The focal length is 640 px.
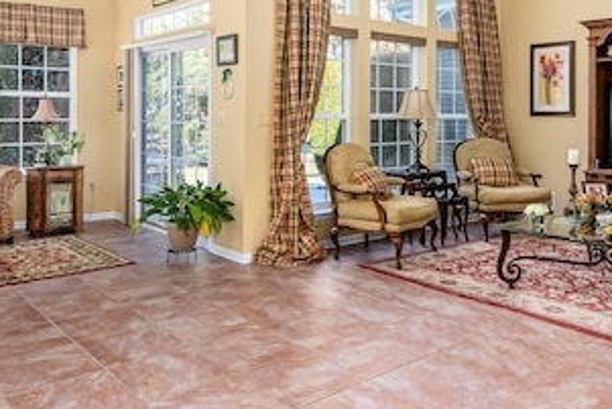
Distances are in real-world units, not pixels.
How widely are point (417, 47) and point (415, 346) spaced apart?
13.5ft

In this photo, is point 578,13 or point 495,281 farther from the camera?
point 578,13

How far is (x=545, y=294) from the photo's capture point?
4424 mm

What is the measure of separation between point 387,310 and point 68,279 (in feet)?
8.02

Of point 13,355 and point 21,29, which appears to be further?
point 21,29

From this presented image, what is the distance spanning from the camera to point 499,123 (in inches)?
285

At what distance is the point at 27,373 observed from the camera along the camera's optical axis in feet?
10.5

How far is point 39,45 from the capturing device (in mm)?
6967

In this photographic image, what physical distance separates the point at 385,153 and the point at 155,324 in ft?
11.6

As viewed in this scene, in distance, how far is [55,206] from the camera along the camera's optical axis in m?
6.76

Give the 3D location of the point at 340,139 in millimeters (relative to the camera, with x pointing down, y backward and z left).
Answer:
(-655, -6305, -344)

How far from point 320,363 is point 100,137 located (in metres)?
5.13

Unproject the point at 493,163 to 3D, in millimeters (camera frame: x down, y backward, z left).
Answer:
(-437, -6650, -1958)

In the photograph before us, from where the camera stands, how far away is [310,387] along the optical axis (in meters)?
3.04

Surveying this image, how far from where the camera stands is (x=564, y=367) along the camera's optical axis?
10.6 feet

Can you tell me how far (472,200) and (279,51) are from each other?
250cm

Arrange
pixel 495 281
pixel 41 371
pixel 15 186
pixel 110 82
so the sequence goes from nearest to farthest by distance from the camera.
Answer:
1. pixel 41 371
2. pixel 495 281
3. pixel 15 186
4. pixel 110 82

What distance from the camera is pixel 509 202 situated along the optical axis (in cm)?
623

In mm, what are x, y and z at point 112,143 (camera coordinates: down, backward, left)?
(-739, -7612, 2287)

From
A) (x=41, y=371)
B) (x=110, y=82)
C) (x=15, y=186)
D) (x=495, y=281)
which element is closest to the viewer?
(x=41, y=371)

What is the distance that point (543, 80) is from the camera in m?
7.03

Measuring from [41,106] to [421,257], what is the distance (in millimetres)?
4224

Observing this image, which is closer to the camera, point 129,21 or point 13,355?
point 13,355
